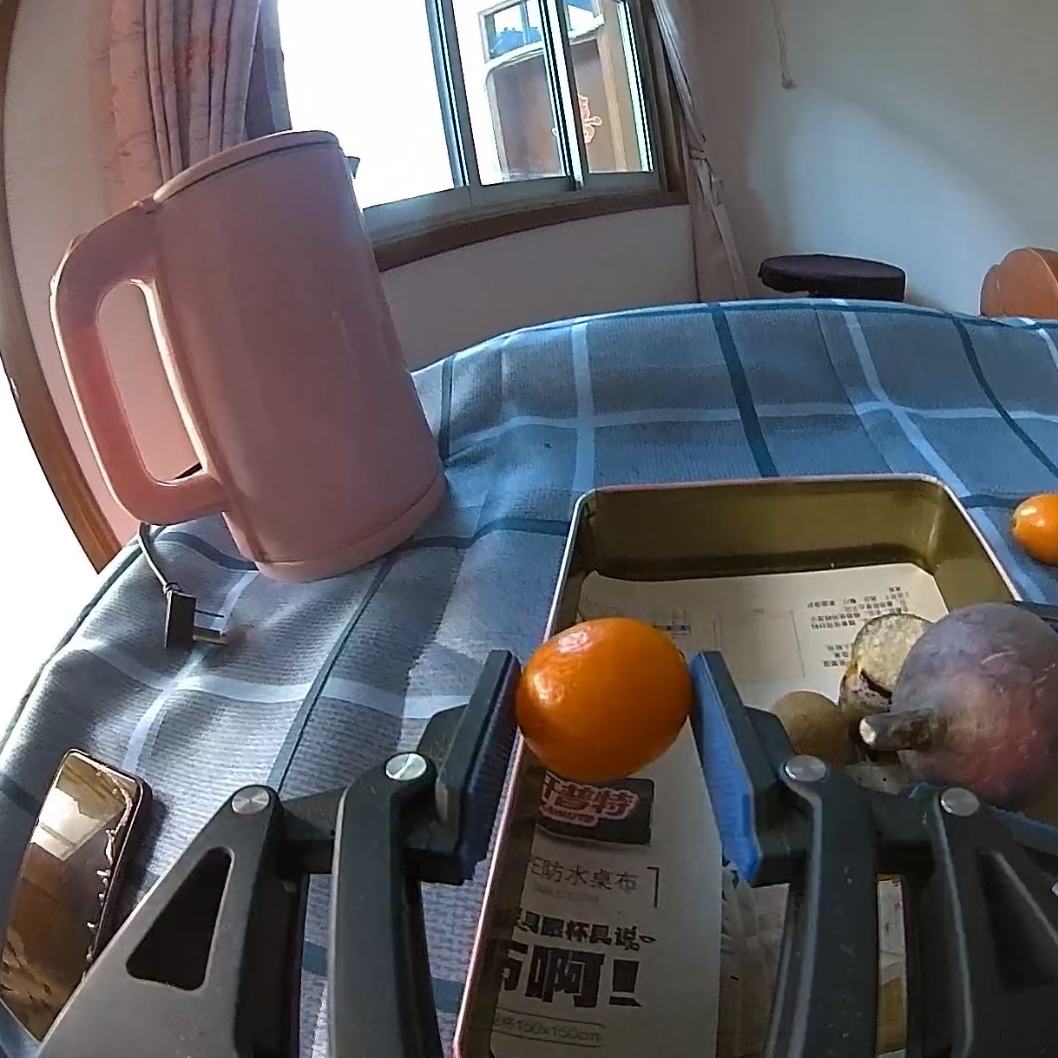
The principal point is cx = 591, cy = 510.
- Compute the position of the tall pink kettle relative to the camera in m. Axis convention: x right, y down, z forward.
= (-0.159, -0.084, 0.202)
